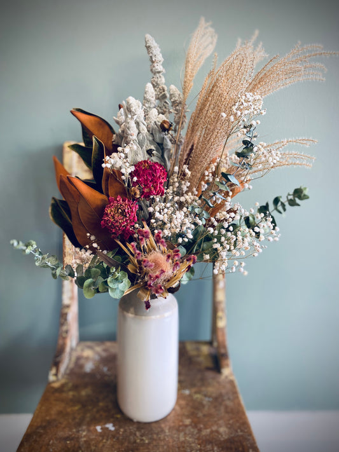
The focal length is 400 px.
Input: is the dried flower arrangement thinner than 90 cm across
Write 1 for yes and 0 for no.
Output: 1
Input: Not the length, the width: how wide is the white ceramic vase (cm)? Number only.
Output: 10.2
Input: Depth reading at the wooden slat at (67,286) (cm)? Number only.
Output: 86.6
Input: How long is it, the wooden slat at (67,286) (cm)? Number only.
Output: 50.7
Input: Tell me the width of the dried protea flower at (154,265) in the real world. In cm, please. Number only.
Output: 11.5
Input: Actual length of the white ceramic vase, please. In cm, please. Number only.
Output: 23.0
